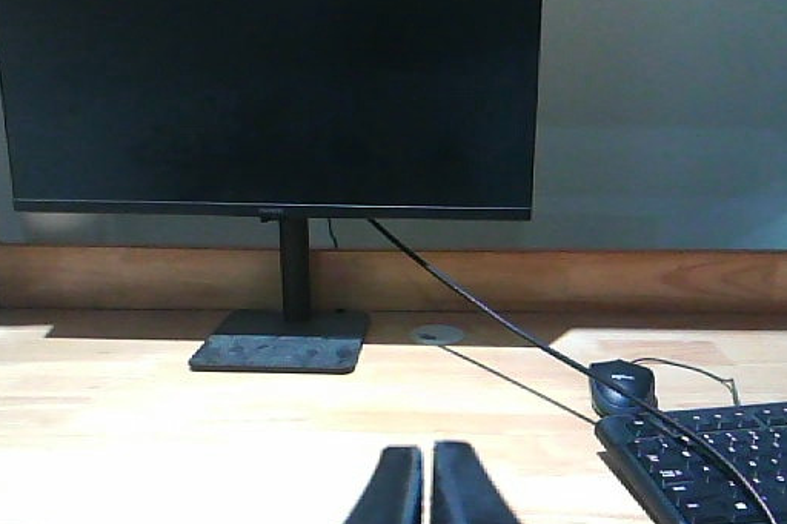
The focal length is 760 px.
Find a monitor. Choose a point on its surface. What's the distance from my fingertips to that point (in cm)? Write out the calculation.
Where the fingertips would meet: pixel (426, 498), depth ≈ 12.0 cm
Monitor: pixel (265, 80), depth ≈ 76.5 cm
Forward = object depth - fingertip depth = 76.5 - 12.0 = 64.5 cm
Right of the fingertips ≈ -16.1 cm
Down from the fingertips ≈ -25.9 cm
Straight-line distance = √(forward² + right² + down²) = √(64.5² + (-16.1)² + (-25.9)²) = 71.3 cm
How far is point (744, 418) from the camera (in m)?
0.631
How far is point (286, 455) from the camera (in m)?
0.632
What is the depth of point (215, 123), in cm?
77.7
